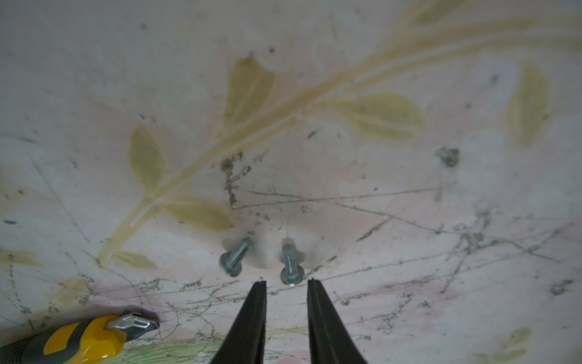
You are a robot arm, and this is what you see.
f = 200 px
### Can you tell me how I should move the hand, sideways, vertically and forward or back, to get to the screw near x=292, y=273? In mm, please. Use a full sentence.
To land the fingertips on the screw near x=292, y=273, translate the gripper 2 mm to the right, 9 mm up and 3 mm forward.

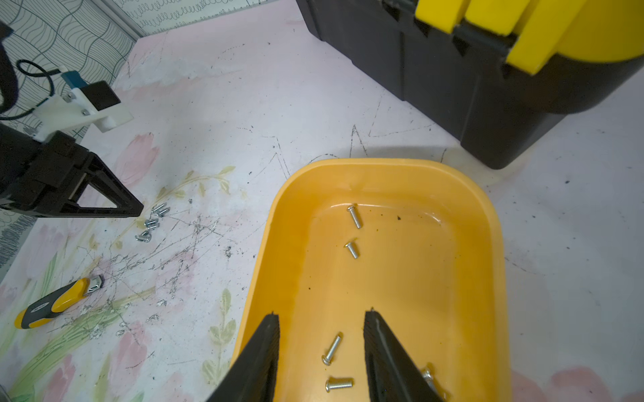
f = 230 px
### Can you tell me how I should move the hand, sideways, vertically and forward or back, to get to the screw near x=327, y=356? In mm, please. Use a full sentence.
To land the fingertips on the screw near x=327, y=356, translate the gripper 7 mm to the right, 116 mm down and 55 mm forward.

